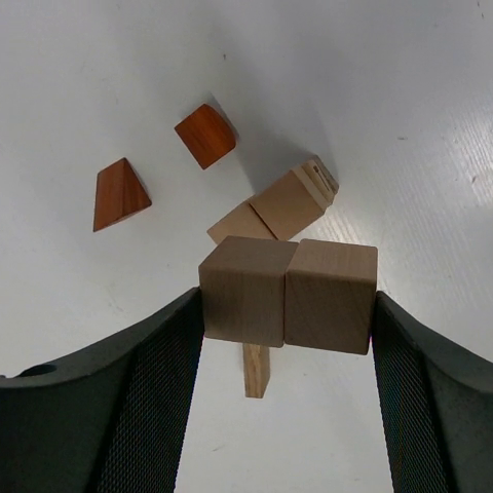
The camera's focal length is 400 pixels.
- How wide should I open the fingers to get around the reddish-brown block located at column 207, row 136?
- Side to side, the width of the reddish-brown block located at column 207, row 136 is about 32 millimeters.
- What's the camera depth reading for the reddish-brown block located at column 207, row 136?
- The reddish-brown block located at column 207, row 136 is at a depth of 281 millimeters.
